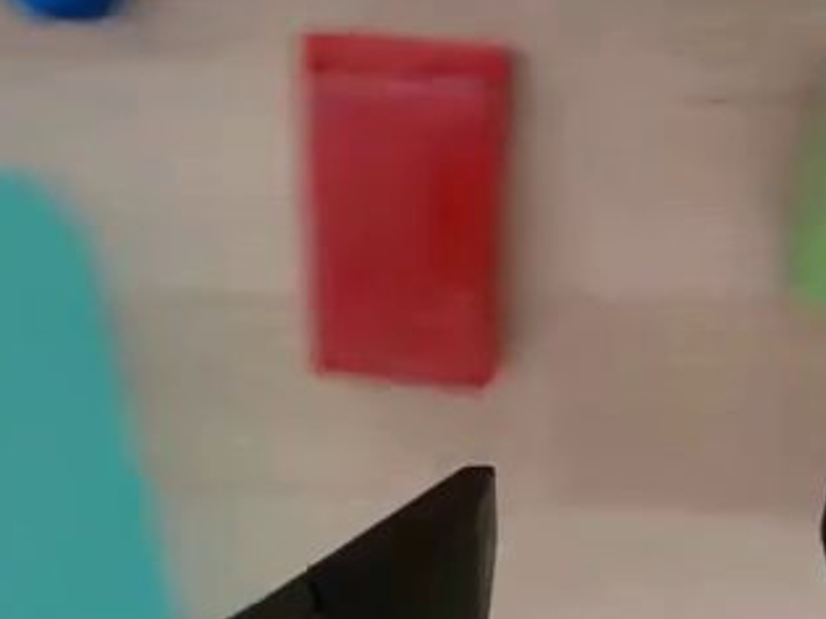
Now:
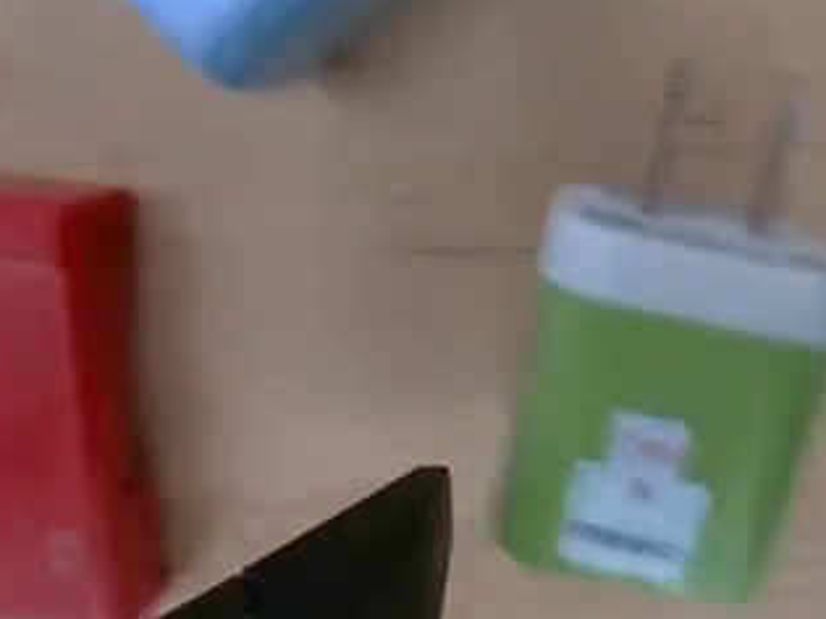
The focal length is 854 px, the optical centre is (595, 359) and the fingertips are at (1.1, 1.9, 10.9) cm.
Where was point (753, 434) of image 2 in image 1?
out of view
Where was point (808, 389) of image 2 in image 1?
out of view
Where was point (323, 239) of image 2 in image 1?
[650, 88]
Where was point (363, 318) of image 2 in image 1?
[672, 150]
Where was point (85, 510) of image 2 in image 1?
[477, 280]
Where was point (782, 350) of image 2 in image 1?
out of view
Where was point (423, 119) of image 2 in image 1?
out of view
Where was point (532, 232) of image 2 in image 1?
[815, 72]
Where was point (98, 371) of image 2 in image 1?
[492, 181]
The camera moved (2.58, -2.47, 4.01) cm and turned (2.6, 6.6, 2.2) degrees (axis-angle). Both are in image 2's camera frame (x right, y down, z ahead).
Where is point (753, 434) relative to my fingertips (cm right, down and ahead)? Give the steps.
In image 1: out of view, so can't triangulate
Estimated depth: about 9.3 cm
Right of the camera = (x - centre x) * depth / focal length = (753 - 595) * 9.3 / 854 = 1.7 cm
Down from the camera = (y - centre y) * depth / focal length = (434 - 359) * 9.3 / 854 = 0.8 cm
From the fingertips = (right, down, depth) - fingertips = (1.7, 0.8, 9.3) - (1.1, 1.9, 10.9) = (0.6, -1.1, -1.6) cm
Is that point where the fingertips would close? maybe
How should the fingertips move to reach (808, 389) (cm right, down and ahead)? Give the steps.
In image 1: out of view, so can't triangulate
Estimated depth: about 9.3 cm
Right of the camera = (x - centre x) * depth / focal length = (808 - 595) * 9.3 / 854 = 2.3 cm
Down from the camera = (y - centre y) * depth / focal length = (389 - 359) * 9.3 / 854 = 0.3 cm
From the fingertips = (right, down, depth) - fingertips = (2.3, 0.3, 9.3) - (1.1, 1.9, 10.9) = (1.2, -1.6, -1.6) cm
Is that point where the fingertips would close? no
